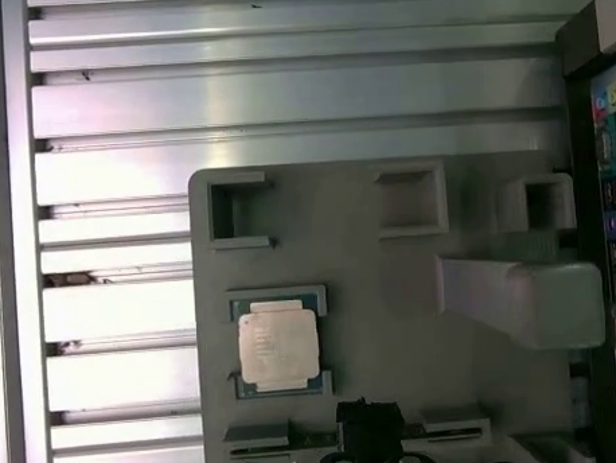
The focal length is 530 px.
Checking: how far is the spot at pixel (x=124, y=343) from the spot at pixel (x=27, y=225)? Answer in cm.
8.9
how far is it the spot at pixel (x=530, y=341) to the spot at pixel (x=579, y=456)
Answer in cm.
15.2
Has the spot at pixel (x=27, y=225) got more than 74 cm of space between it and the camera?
no
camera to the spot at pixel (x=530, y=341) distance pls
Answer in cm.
17.4
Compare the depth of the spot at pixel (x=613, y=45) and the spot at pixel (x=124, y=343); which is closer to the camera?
spot at pixel (x=613, y=45)
